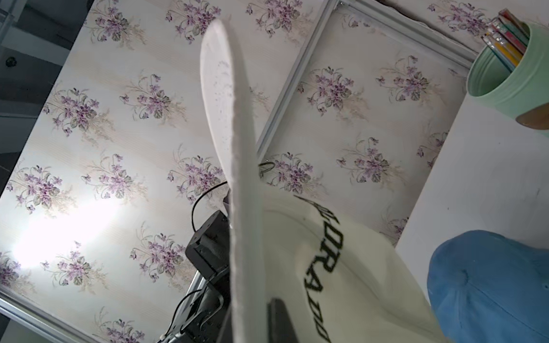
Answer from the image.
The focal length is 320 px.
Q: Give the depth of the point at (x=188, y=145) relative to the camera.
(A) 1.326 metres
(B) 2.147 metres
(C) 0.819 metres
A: (C) 0.819 metres
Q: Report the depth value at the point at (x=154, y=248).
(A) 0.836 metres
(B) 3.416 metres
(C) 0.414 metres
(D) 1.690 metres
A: (A) 0.836 metres
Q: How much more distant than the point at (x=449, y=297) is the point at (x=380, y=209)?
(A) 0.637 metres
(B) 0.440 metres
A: (B) 0.440 metres
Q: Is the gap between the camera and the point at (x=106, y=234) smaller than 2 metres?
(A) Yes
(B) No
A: (A) Yes
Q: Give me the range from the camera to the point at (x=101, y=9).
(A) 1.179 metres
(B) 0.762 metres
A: (B) 0.762 metres
